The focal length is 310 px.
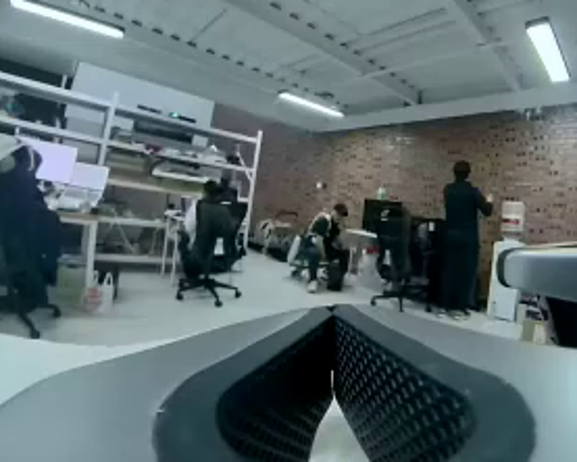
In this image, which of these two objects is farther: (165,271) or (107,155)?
(165,271)

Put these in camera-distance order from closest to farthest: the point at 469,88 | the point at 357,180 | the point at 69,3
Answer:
the point at 69,3
the point at 469,88
the point at 357,180

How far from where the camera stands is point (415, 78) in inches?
138.83

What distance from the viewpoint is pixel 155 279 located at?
11.353 ft

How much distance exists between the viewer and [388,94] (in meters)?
4.222

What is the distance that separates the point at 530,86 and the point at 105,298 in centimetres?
496.6

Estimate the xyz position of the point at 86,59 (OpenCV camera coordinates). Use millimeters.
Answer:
(-2545, -1929, 3125)

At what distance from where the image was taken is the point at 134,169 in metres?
3.373

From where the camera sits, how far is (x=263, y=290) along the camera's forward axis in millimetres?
3808

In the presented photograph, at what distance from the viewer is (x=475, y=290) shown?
3.384 metres

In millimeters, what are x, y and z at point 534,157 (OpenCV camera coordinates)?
(2812, -704, 2910)

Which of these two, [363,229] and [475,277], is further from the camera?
[363,229]

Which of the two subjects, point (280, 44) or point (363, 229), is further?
point (363, 229)

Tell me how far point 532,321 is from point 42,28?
19.532 feet

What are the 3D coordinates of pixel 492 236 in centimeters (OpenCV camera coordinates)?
(241.7, 16.9, 337.5)

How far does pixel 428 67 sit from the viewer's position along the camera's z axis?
3.159 meters

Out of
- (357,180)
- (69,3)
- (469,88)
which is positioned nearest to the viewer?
(69,3)

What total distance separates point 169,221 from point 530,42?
4.308m

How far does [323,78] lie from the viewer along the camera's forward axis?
13.118 ft

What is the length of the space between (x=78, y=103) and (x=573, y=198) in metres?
5.552

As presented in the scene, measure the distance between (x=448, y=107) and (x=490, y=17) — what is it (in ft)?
5.751

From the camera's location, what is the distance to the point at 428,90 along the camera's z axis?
3.839 metres

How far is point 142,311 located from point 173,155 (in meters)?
1.879
